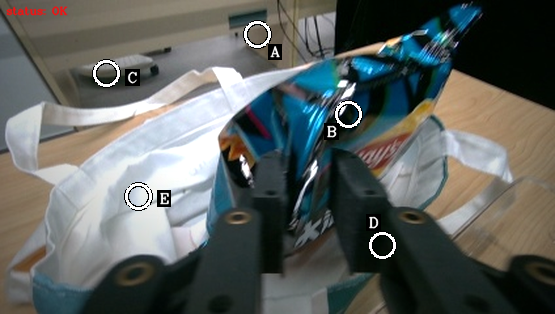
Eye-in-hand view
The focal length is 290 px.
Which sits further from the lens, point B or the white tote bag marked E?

white tote bag marked E

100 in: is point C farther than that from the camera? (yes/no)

No

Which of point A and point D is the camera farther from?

point A

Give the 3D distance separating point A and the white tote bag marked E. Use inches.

71.9

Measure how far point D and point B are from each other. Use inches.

1.9

